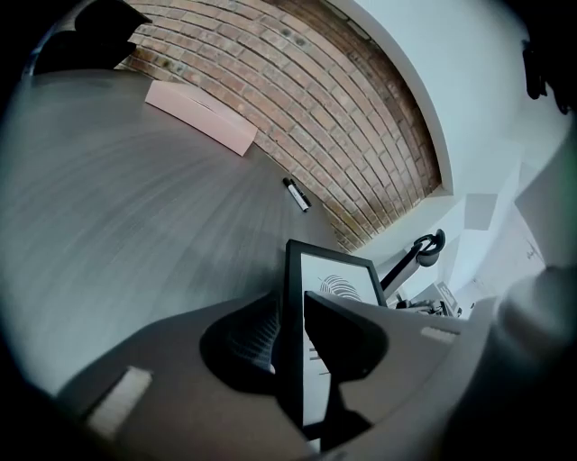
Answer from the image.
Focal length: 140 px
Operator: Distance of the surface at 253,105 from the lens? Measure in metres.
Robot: approximately 0.412 m
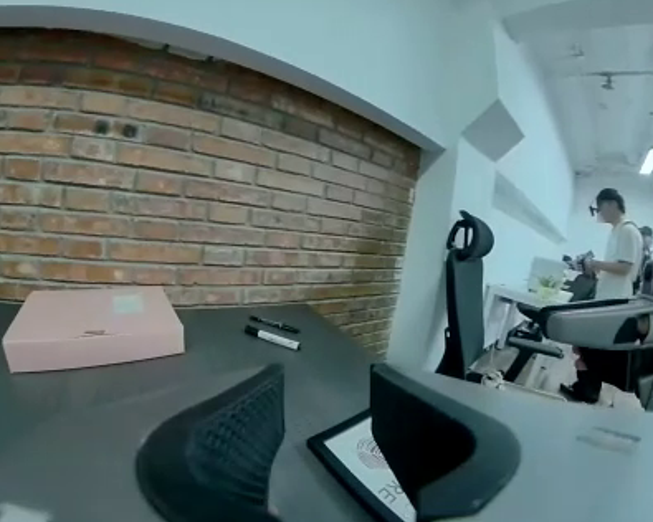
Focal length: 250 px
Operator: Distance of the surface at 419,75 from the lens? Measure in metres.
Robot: approximately 0.761 m
